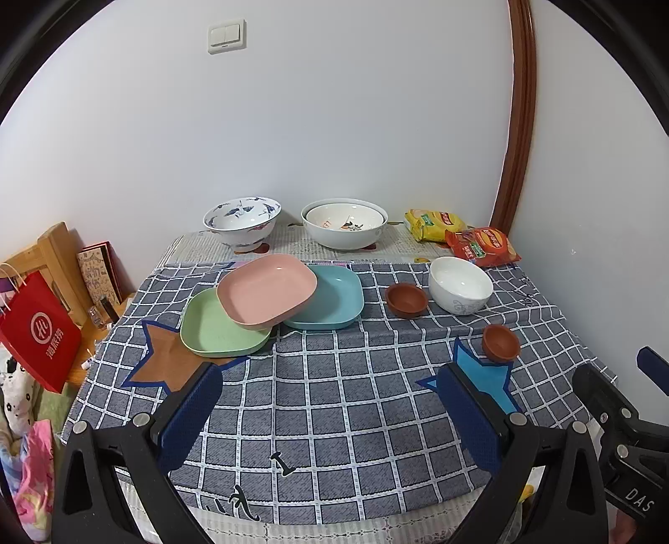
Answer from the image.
(1) Verify: the spot at (260, 157) has smaller depth from the camera than the spot at (267, 495). Answer yes or no.
Solution: No.
(2) Nearer to camera: the spot at (526, 196), or the spot at (125, 178)? Reply in plain English.
Solution: Weighing the spot at (526, 196) against the spot at (125, 178) for camera distance, the nearer is the spot at (125, 178).
(3) Estimate the distance between the camera and the spot at (423, 84). Reply in plain English.
Solution: The z-distance from the camera to the spot at (423, 84) is 46.1 cm.
(4) depth of the spot at (262, 449)
Reply in plain English.
Solution: The distance from the camera to the spot at (262, 449) is 23.9 cm.
